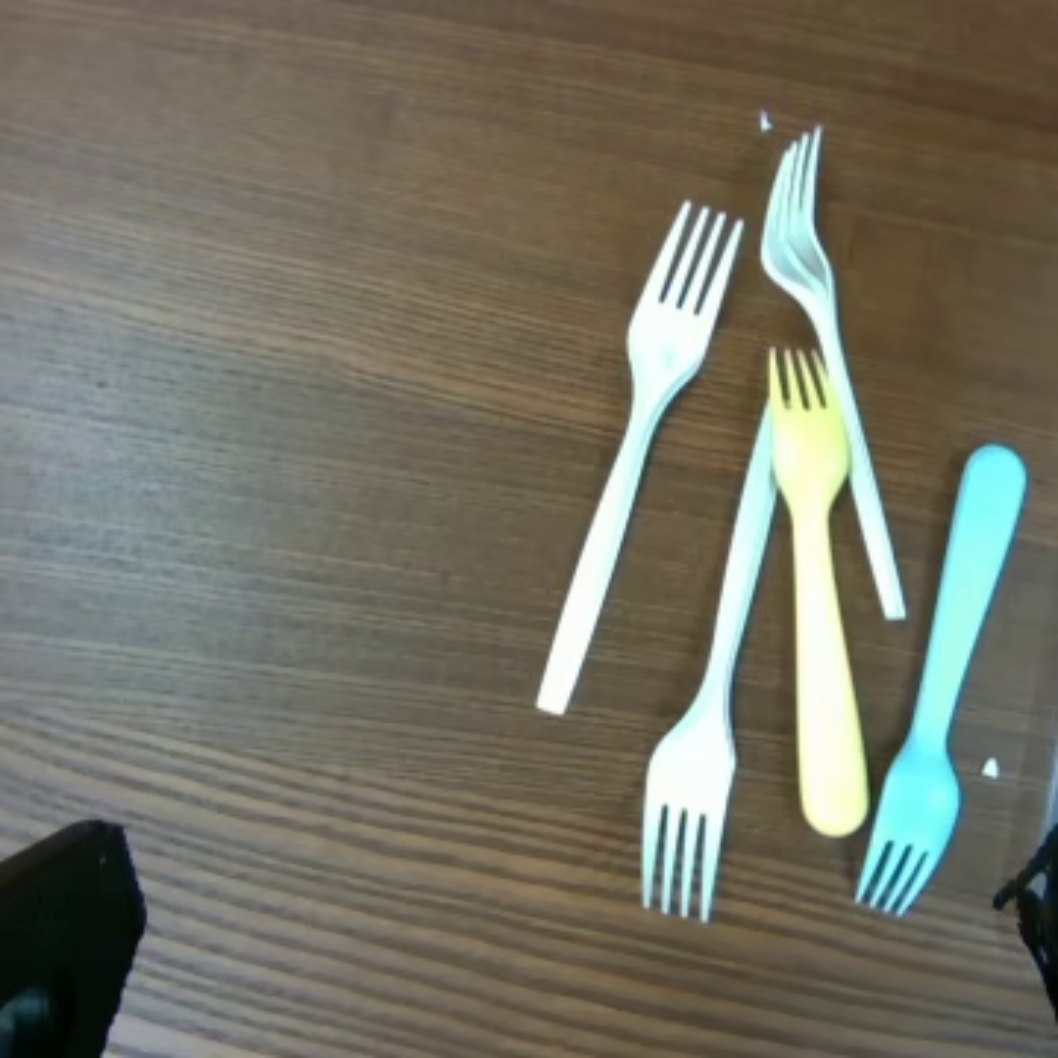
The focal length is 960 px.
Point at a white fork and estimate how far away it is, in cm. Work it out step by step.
Pixel: (674, 318)
Endpoints: (544, 710), (710, 211)
Apparent size = √((710 - 544)² + (710 - 211)²) = 526 px
Physical size ≈ 17.7 cm
Distance = focal length × physical size / apparent size = 960 × 17.7 / 526 = 32.3 cm
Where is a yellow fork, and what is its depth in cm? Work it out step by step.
Pixel: (806, 415)
Endpoints: (805, 355), (833, 836)
Apparent size = √((833 - 805)² + (836 - 355)²) = 482 px
Physical size ≈ 15.6 cm
Distance = focal length × physical size / apparent size = 960 × 15.6 / 482 = 31.1 cm
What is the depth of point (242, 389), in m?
0.306
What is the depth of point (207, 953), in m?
0.283
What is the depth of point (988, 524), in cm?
31.6
